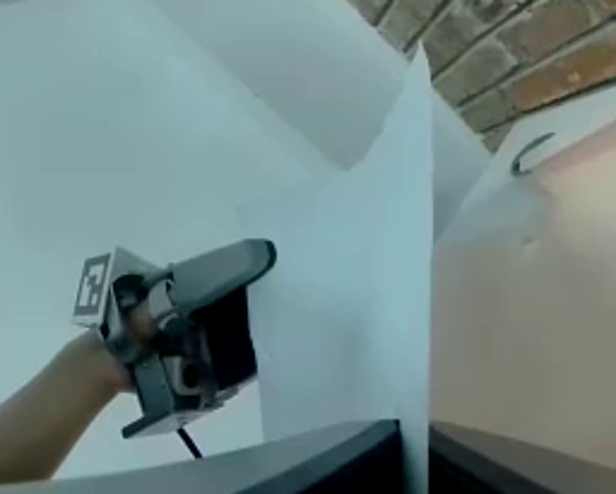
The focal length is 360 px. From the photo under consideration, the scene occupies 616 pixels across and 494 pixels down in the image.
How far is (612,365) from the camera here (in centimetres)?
13.7

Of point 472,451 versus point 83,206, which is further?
point 83,206

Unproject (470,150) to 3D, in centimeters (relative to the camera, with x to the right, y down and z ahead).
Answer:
(25.6, -15.8, 53.5)

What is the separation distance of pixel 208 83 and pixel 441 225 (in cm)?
41.5

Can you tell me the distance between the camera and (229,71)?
493 mm

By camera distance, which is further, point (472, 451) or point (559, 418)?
point (559, 418)

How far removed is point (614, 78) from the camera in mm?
264

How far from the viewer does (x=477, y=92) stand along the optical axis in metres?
0.443

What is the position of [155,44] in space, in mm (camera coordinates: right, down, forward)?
(-264, -326, 564)

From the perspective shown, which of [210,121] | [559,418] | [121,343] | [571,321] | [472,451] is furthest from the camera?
[210,121]

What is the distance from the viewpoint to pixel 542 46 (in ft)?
1.011

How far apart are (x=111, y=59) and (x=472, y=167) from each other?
0.622 meters

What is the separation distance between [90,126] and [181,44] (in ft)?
0.652

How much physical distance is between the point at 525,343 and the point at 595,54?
11.96 inches

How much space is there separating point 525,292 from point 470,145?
0.380 meters

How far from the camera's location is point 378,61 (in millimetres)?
508

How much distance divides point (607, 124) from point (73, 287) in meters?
0.684

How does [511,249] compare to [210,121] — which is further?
[210,121]

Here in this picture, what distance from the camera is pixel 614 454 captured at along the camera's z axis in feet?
0.362

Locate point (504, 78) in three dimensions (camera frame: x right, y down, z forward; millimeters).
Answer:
(236, -216, 386)

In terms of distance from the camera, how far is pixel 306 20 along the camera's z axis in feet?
1.625

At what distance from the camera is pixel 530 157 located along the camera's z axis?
23.5cm

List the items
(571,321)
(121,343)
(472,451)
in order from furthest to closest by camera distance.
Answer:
(121,343)
(571,321)
(472,451)
